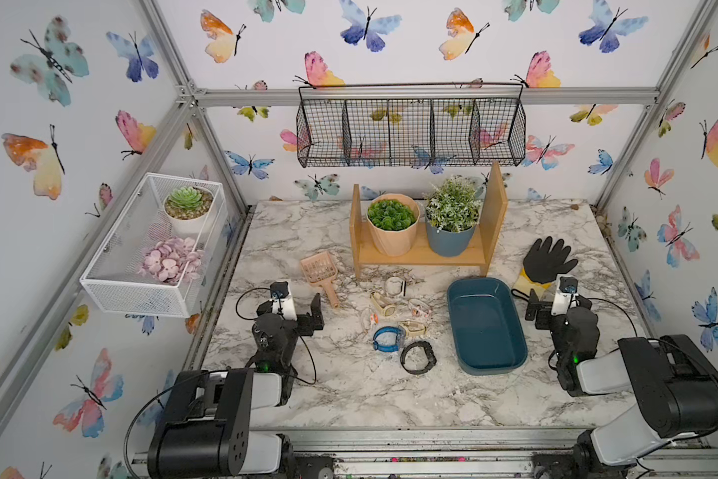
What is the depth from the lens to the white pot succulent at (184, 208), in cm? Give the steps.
Actual size ~ 8.8 cm
Opposite edges: (162, 201), (207, 216)
Size in pixels = sqrt((207 - 162)**2 + (216 - 201)**2) = 47 px
Focal length ~ 380 px
Depth = focal length * actual size / size in pixels = 380 * 8.8 / 47 = 71.1 cm
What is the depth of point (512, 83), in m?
0.954
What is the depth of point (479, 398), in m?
0.855
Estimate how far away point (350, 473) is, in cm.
76.2
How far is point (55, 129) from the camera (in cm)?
62.6
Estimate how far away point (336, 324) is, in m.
0.973
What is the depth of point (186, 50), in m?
0.886
